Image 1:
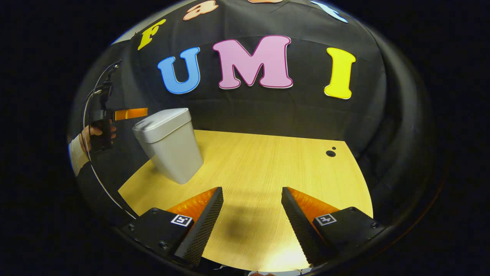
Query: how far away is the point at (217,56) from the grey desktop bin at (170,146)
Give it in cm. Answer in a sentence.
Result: The segment joining the grey desktop bin at (170,146) and the point at (217,56) has a length of 52.3 cm.
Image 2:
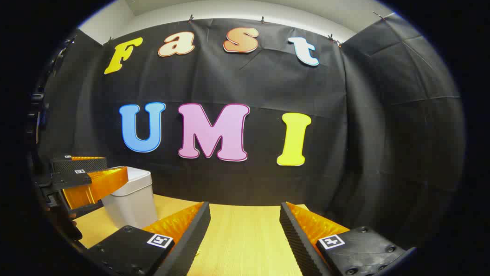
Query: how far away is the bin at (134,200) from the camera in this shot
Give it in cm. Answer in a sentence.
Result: The bin at (134,200) has a depth from the camera of 36.9 cm.
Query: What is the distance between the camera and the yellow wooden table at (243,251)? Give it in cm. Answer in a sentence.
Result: The yellow wooden table at (243,251) lies at roughly 39.7 cm from the camera.
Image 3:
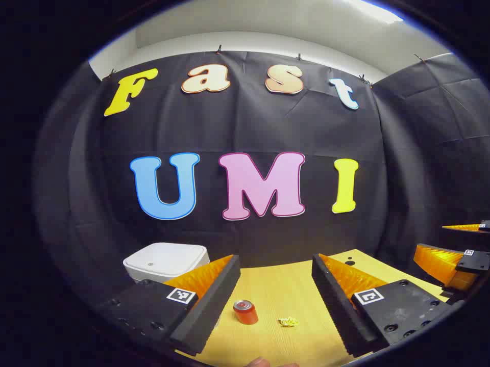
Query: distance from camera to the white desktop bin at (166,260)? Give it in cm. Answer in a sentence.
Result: Along the camera's viewing axis, the white desktop bin at (166,260) is 34.8 cm out.
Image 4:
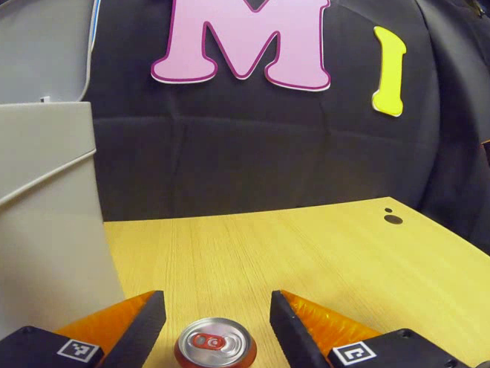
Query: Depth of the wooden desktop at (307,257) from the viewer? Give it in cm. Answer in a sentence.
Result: The wooden desktop at (307,257) is at a depth of 42.0 cm.
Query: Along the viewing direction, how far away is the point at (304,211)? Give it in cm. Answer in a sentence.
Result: The photo places the point at (304,211) at a depth of 60.6 cm.
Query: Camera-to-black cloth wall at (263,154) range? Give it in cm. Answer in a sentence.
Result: The photo places the black cloth wall at (263,154) at a depth of 50.6 cm.
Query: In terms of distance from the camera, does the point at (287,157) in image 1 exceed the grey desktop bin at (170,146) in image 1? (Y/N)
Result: Y
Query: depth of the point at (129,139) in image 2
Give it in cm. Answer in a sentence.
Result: The estimated depth of the point at (129,139) in image 2 from the camera is 69.0 cm.
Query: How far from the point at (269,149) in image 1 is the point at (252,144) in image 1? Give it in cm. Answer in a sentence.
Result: The point at (252,144) in image 1 and the point at (269,149) in image 1 are 10.4 cm apart.
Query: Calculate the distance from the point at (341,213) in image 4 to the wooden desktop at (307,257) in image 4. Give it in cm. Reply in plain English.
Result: Straight-line distance, the point at (341,213) in image 4 to the wooden desktop at (307,257) in image 4: 23.0 cm.
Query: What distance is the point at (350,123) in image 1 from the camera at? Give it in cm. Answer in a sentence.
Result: From the look of it, the point at (350,123) in image 1 is 51.3 cm from the camera.
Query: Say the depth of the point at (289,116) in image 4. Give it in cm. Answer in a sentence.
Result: The estimated depth of the point at (289,116) in image 4 from the camera is 47.4 cm.
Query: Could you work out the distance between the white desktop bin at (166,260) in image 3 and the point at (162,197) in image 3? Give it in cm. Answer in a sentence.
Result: The white desktop bin at (166,260) in image 3 and the point at (162,197) in image 3 sit about 39.0 cm from each other.
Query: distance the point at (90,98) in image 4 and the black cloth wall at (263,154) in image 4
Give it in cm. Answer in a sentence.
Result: In the real scene, the point at (90,98) in image 4 and the black cloth wall at (263,154) in image 4 are separated by 37.2 cm, point to point.
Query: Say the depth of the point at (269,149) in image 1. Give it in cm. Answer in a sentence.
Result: Looking through the camera, the point at (269,149) in image 1 is about 64.6 cm away.
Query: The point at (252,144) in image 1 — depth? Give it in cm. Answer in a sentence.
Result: The camera sees the point at (252,144) in image 1 at a depth of 69.9 cm.
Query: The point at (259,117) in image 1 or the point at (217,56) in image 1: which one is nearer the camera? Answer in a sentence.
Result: Of the point at (259,117) in image 1 and the point at (217,56) in image 1, nearest the camera position is the point at (217,56) in image 1.
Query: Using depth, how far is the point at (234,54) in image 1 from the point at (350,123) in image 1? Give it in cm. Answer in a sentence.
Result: The point at (350,123) in image 1 lies at a distance from the point at (234,54) in image 1 of about 75.3 cm.
